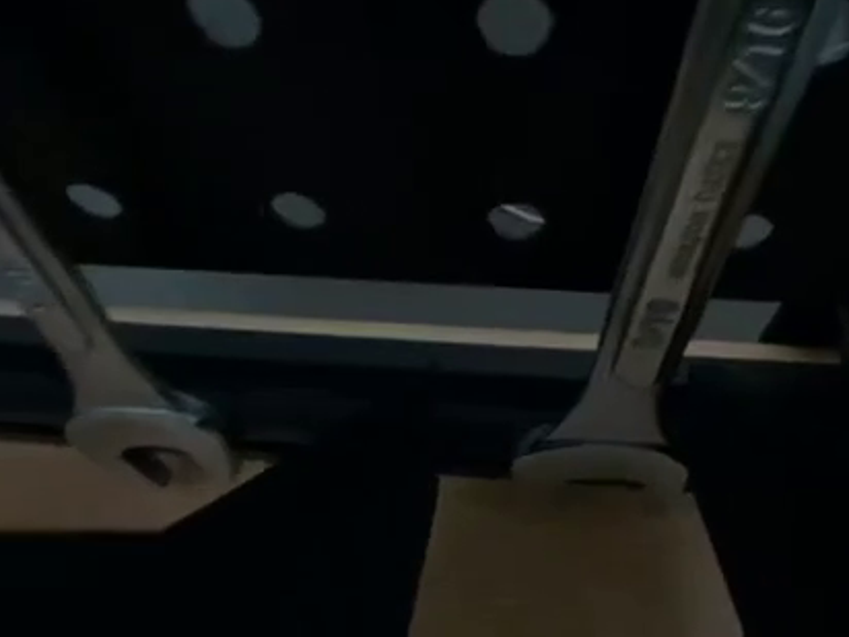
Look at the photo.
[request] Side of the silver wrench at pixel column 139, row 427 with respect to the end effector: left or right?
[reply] Left
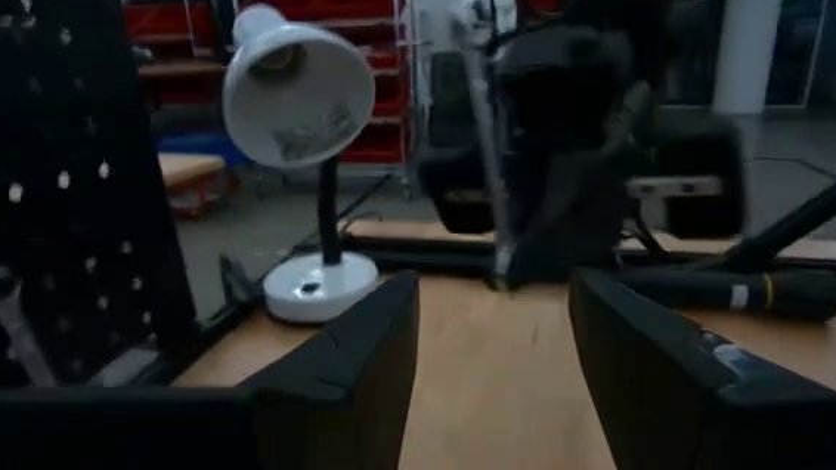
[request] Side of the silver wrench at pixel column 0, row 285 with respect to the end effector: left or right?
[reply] Left
